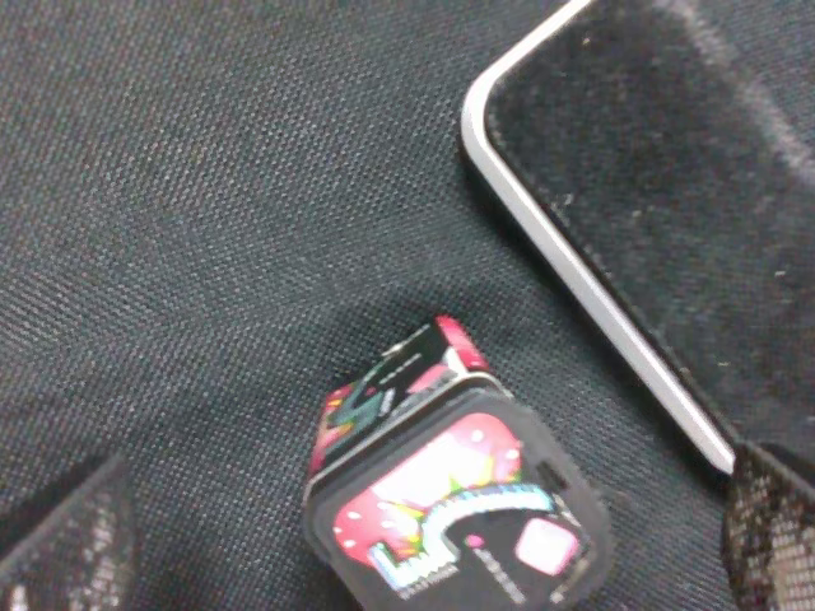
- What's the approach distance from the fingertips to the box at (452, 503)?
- About 0.2 inches
